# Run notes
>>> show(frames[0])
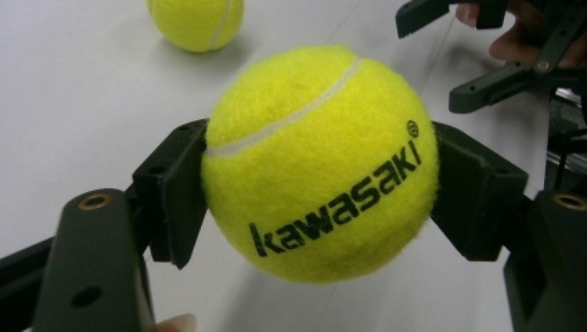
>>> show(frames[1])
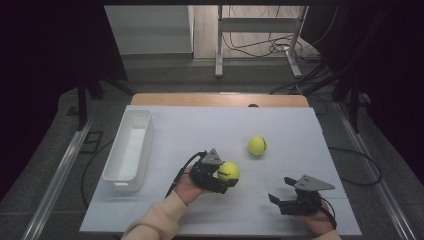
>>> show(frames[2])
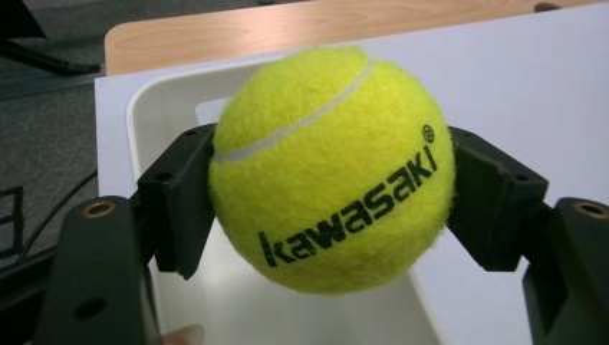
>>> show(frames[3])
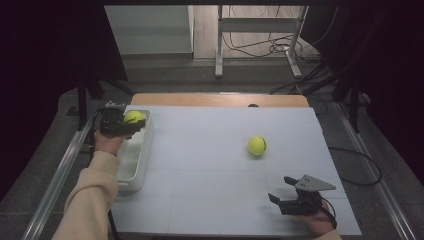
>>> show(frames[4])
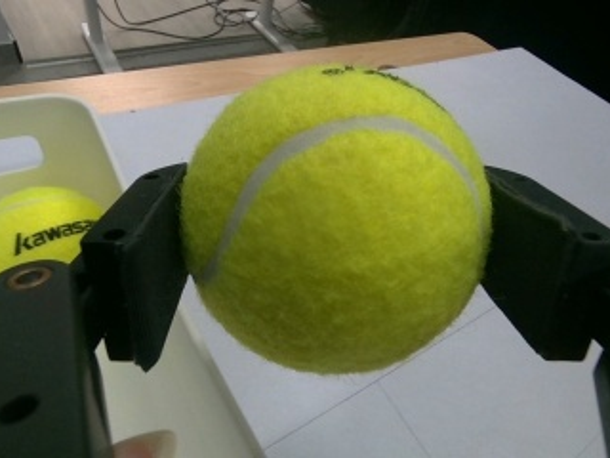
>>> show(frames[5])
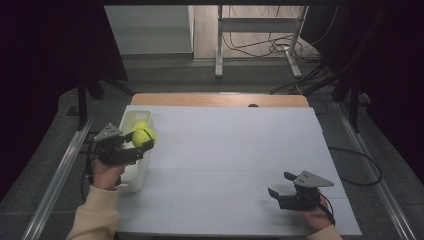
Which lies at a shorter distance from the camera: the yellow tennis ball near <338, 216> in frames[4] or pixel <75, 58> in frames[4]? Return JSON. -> {"estimate": "yellow tennis ball near <338, 216> in frames[4]"}
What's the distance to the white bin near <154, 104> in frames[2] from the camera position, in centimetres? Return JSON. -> {"estimate_cm": 15.8}
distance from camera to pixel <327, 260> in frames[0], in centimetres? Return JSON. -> {"estimate_cm": 6.1}
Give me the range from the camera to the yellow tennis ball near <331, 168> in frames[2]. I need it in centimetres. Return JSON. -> {"estimate_cm": 5.5}
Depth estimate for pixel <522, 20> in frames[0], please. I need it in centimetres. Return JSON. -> {"estimate_cm": 23.5}
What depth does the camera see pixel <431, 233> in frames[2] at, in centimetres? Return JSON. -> {"estimate_cm": 6.6}
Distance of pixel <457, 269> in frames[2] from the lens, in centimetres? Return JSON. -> {"estimate_cm": 21.8}
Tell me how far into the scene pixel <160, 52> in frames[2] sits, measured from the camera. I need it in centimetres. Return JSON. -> {"estimate_cm": 32.2}
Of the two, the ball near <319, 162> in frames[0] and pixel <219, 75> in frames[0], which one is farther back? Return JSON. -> {"estimate": "pixel <219, 75> in frames[0]"}
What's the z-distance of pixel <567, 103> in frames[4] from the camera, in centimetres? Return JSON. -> {"estimate_cm": 55.6}
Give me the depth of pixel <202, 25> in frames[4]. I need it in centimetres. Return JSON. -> {"estimate_cm": 206.1}
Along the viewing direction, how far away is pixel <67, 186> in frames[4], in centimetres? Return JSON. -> {"estimate_cm": 24.5}
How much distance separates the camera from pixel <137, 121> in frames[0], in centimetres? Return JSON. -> {"estimate_cm": 19.5}
